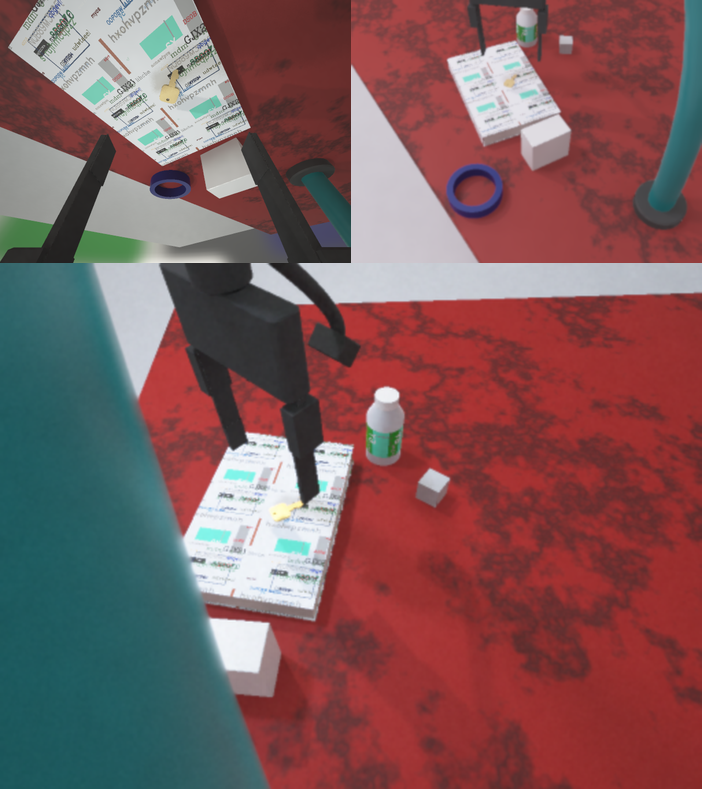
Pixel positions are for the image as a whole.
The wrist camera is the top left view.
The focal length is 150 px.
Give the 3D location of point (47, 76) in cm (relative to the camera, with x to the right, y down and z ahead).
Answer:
(-14.1, -6.1, 16.3)

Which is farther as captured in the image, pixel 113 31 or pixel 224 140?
pixel 224 140

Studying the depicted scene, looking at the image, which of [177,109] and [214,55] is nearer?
[214,55]

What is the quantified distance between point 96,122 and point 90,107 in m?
0.061

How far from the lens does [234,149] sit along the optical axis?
0.261m

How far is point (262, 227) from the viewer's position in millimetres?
663

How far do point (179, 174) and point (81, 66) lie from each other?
0.272 meters

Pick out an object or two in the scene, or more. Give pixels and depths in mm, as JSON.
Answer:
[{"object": "book", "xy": [134, 69], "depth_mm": 161}, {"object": "key", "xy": [171, 90], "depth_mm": 174}, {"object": "box", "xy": [226, 170], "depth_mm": 248}]

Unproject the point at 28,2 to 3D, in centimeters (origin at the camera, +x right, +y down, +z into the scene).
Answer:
(-14.3, -12.6, 14.4)

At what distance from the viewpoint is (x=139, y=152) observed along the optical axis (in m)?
0.298

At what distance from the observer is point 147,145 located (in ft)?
0.797

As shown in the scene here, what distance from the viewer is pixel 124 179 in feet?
6.884

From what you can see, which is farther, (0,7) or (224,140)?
(224,140)

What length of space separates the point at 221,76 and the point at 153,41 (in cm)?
8.2

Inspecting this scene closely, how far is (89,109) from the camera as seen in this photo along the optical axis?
0.193m

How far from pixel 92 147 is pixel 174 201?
265.9 cm

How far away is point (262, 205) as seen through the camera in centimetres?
49.6

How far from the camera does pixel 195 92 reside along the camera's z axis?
0.593ft
